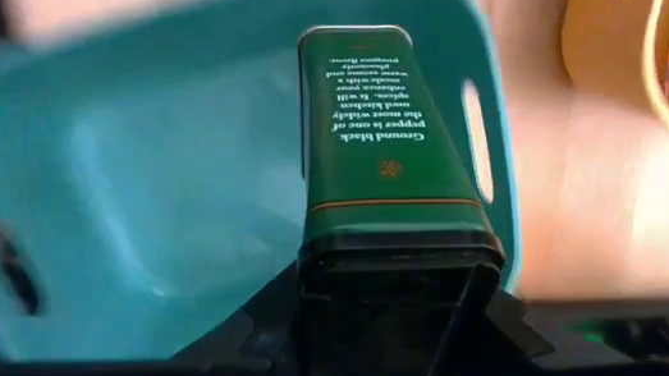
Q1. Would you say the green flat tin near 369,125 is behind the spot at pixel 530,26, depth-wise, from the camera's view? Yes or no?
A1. No

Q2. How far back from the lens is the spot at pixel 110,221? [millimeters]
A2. Around 224 millimeters

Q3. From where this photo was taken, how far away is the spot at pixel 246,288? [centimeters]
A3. Around 23.4 centimeters

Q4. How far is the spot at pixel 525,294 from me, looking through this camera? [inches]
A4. Around 9.9 inches

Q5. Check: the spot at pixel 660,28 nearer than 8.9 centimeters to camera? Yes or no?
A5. No

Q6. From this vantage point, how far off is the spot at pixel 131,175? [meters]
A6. Around 0.220 meters

